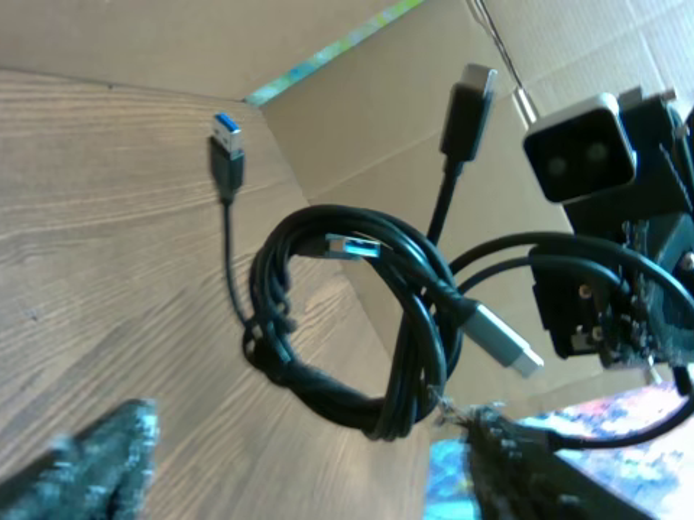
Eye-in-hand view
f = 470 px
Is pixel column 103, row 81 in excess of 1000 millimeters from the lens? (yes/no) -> no
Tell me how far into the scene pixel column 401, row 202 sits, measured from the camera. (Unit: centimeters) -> 92.8 centimeters
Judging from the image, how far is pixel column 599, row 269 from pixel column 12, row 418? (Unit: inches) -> 13.8 inches
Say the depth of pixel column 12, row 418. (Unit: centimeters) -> 29.3 centimeters
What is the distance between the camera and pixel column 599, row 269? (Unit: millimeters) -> 196 millimeters
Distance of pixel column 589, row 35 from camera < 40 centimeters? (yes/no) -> no
